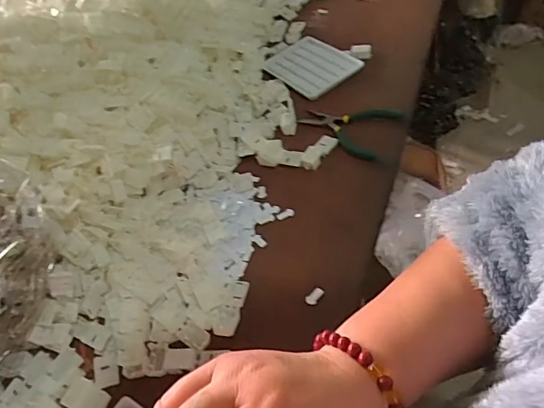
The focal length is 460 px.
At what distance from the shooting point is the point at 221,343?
40.2cm

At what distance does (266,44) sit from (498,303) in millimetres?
567

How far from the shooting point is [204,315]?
0.41 m

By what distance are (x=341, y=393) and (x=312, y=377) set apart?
0.68 inches

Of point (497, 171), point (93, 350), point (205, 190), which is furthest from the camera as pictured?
point (205, 190)

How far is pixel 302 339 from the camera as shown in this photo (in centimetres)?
40.7

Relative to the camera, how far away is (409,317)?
0.28 m

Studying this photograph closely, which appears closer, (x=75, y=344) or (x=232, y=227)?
(x=75, y=344)

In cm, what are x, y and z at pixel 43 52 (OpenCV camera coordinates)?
(-27.3, -18.1, 54.6)

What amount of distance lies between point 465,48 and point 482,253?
2.468ft

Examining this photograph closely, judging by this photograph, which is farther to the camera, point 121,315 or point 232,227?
point 232,227

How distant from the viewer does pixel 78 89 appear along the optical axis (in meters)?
0.56

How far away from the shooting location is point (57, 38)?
1.915 ft

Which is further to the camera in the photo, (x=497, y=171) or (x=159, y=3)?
(x=159, y=3)

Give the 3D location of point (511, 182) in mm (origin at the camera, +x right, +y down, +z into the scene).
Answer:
(163, -15, 311)

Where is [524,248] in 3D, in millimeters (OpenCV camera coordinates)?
(156, 28, 284)

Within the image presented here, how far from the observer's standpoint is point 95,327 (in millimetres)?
426

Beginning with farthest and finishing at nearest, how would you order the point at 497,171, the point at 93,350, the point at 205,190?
the point at 205,190 > the point at 93,350 > the point at 497,171

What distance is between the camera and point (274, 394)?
21.4 centimetres

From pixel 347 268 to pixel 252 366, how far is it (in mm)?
230

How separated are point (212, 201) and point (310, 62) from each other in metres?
0.29

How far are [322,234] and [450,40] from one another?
0.65m

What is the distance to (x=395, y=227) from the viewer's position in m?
0.91
